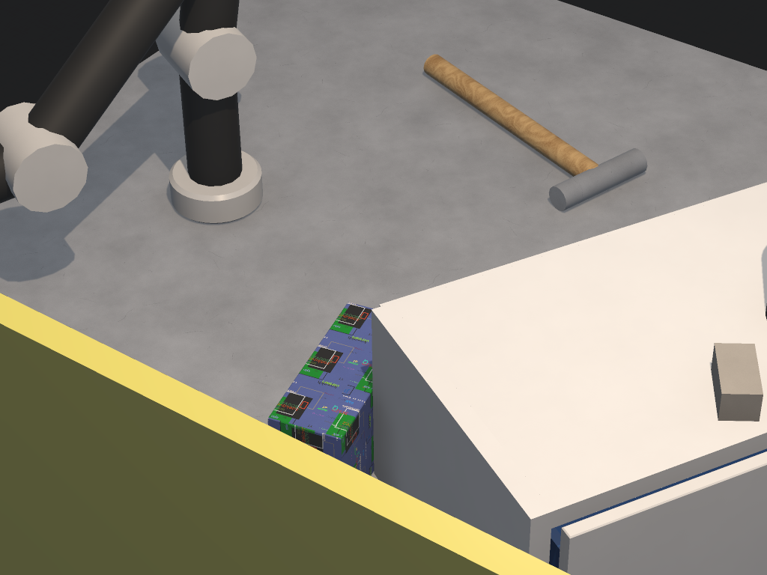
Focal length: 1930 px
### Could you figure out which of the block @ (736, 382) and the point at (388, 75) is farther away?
the point at (388, 75)

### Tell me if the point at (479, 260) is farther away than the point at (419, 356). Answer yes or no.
yes

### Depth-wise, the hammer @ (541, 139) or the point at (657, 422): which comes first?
the point at (657, 422)

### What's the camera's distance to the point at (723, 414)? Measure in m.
1.43 metres

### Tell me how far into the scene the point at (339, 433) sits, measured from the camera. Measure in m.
1.55 metres

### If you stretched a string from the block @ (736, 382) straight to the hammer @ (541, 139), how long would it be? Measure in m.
0.63 metres

